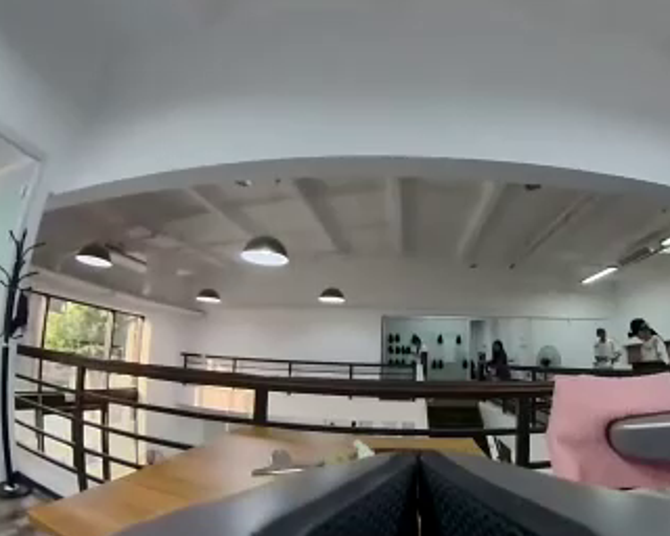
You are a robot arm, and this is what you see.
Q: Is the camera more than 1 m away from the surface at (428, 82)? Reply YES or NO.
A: YES
